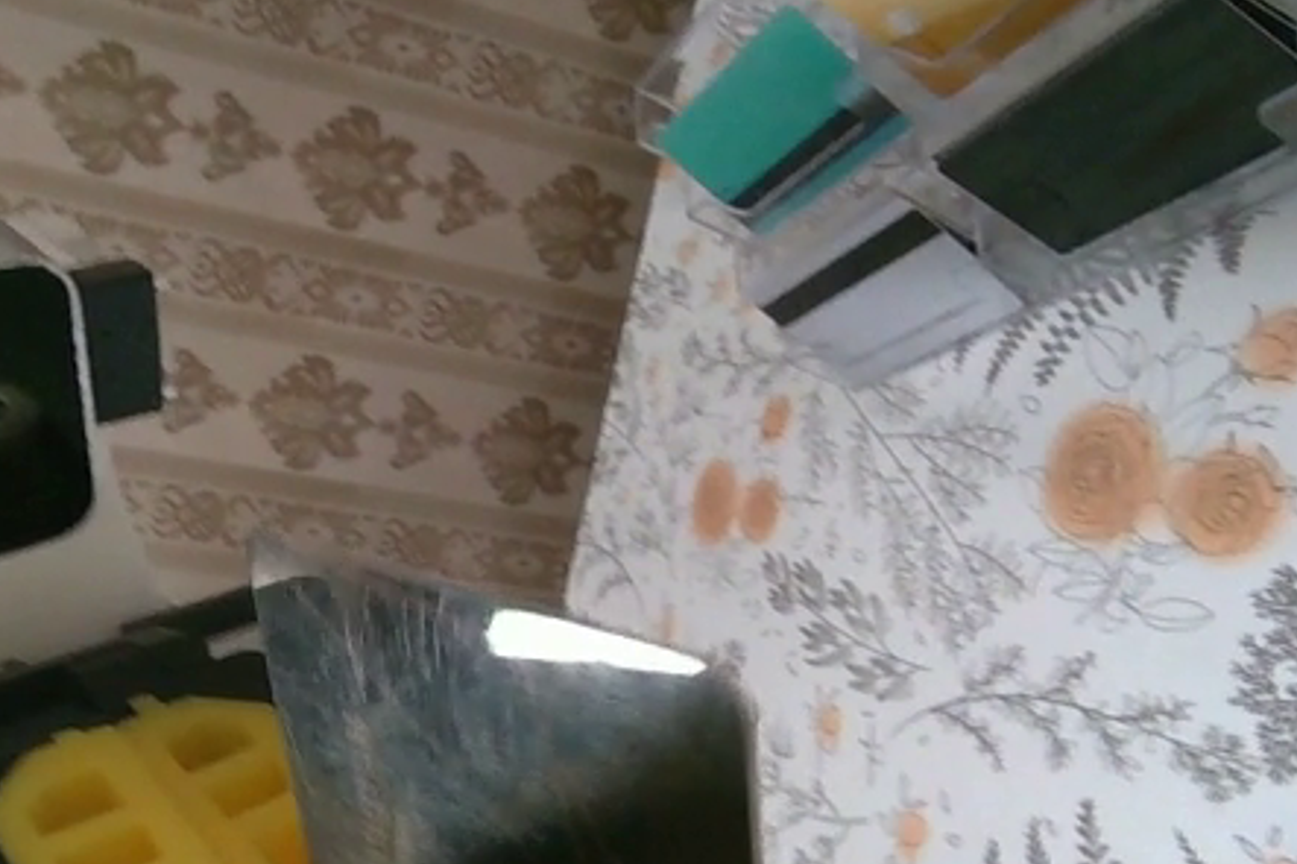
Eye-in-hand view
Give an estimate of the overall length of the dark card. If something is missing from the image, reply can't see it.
About 8.2 centimeters.
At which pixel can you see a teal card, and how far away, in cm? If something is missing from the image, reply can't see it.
[765, 112], 37.5 centimeters
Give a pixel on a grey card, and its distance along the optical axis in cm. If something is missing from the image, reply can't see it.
[528, 859], 7.6 centimeters
